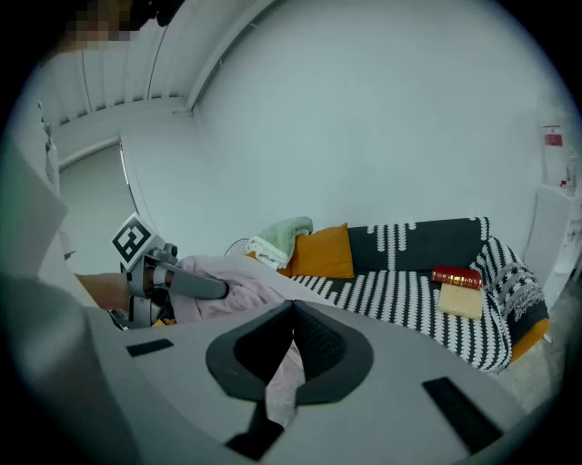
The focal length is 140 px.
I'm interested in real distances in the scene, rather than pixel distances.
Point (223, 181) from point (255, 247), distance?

1130 mm

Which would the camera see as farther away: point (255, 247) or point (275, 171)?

point (275, 171)

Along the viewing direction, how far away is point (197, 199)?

1377 mm

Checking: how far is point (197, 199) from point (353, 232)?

1630 mm

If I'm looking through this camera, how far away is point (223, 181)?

1552 mm

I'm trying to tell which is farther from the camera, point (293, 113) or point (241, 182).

point (241, 182)

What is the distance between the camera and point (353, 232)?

922 mm

